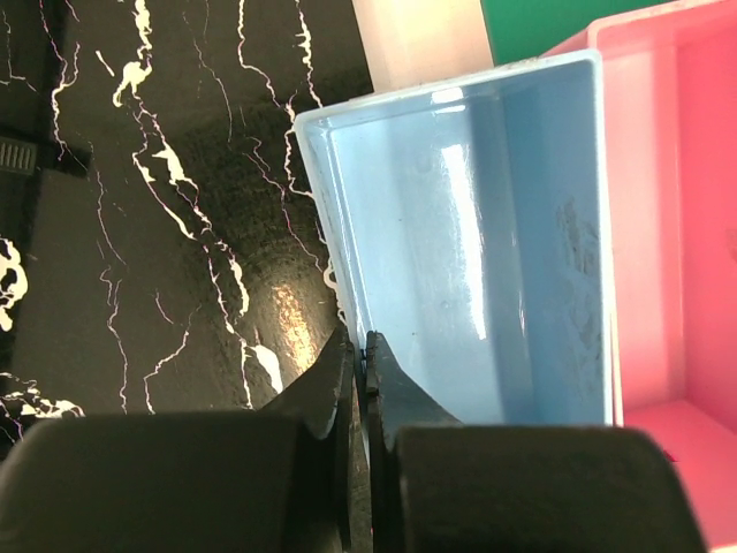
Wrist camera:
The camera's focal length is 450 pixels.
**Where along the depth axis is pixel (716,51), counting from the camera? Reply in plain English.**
Around 16.2cm.

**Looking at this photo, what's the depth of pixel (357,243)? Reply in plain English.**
It's about 18.4cm away.

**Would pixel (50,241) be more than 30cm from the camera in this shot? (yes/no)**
No

